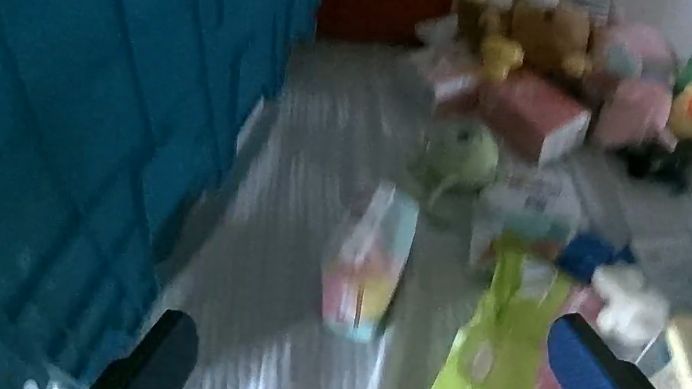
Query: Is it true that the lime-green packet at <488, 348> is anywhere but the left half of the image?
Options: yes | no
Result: yes
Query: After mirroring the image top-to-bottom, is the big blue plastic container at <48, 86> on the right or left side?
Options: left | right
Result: left
